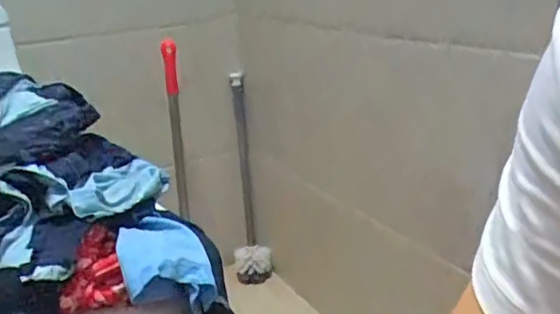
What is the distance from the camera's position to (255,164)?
4.141ft

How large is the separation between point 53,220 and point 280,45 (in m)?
0.77

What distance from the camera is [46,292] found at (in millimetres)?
490

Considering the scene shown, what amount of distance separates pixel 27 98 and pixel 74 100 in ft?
0.14

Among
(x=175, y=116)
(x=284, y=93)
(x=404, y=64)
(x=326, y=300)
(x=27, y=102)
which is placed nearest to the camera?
(x=27, y=102)

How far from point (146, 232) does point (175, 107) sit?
500 mm

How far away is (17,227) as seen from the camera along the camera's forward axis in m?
0.52

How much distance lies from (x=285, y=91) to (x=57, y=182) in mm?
784

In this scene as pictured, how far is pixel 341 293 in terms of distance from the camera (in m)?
1.41

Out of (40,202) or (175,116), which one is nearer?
(40,202)

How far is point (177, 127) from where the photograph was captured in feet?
3.63

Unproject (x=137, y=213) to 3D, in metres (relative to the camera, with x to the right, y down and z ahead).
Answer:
(-0.146, 0.058, 0.605)

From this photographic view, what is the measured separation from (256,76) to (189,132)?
0.17 m

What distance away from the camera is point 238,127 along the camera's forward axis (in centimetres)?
122.7

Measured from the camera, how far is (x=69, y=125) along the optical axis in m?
0.58

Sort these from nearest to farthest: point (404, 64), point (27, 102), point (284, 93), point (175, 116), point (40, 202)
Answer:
point (40, 202)
point (27, 102)
point (404, 64)
point (175, 116)
point (284, 93)

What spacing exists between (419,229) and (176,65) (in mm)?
486

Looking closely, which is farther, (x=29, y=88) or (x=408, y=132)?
(x=408, y=132)

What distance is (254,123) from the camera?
1241 millimetres

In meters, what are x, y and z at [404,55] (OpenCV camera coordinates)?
(0.169, -0.138, 0.805)

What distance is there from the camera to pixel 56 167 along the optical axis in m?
0.55

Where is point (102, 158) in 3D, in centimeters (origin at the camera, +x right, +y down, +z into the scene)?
(-18.5, 0.1, 61.6)

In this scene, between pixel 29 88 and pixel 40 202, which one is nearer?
pixel 40 202
